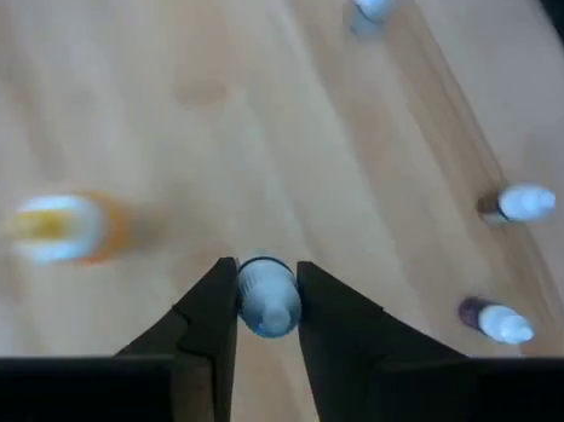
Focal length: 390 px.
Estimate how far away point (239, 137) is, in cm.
24.9
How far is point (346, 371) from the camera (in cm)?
6.7
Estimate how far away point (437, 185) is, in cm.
23.6
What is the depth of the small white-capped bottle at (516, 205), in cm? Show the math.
True span ≈ 1.8 cm
Endpoints: (515, 185), (517, 220)
Apparent span = √((517 − 515)² + (220 − 185)²) = 35 px
Depth = focal length × true span ÷ apparent span = 390 × 1.8 ÷ 35 = 20.1 cm
